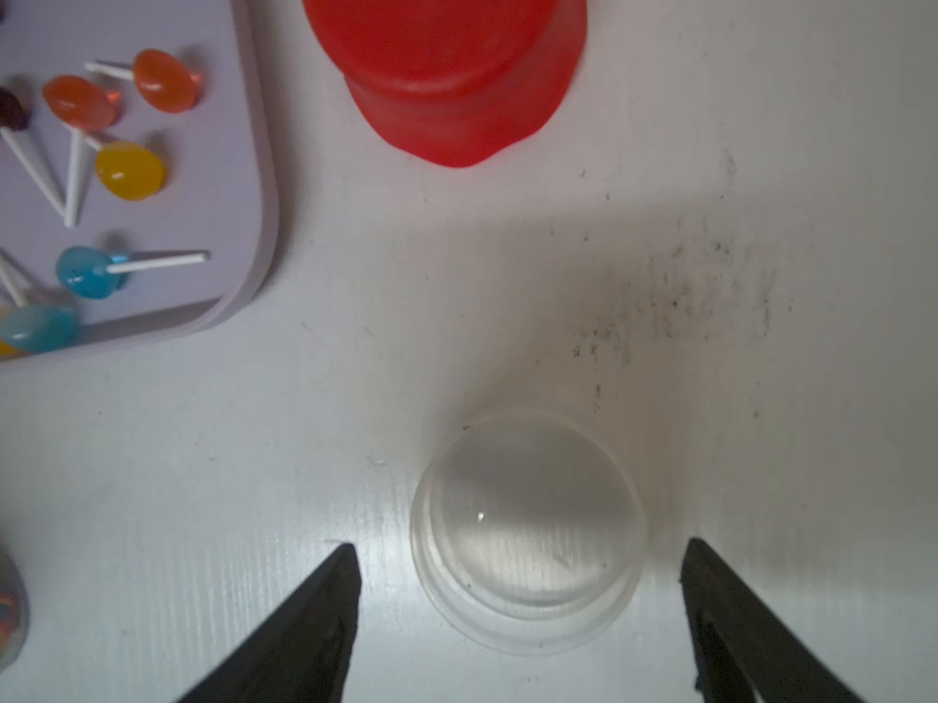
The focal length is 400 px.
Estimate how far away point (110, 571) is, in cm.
13.7
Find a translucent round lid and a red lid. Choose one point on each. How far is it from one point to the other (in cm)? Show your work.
Translucent round lid: pixel (527, 515), depth ≈ 12.1 cm
Red lid: pixel (417, 47), depth ≈ 9.1 cm
Difference across the image ≈ 11.6 cm
Depth difference = 12.1 - 9.1 = 3.0 cm
Total distance = √(difference across the image² + depth difference²) = √(11.6² + 3.0²) = 12.0 cm
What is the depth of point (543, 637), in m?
0.122
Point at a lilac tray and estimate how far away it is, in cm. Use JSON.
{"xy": [212, 209], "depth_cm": 12.7}
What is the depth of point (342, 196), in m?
0.123
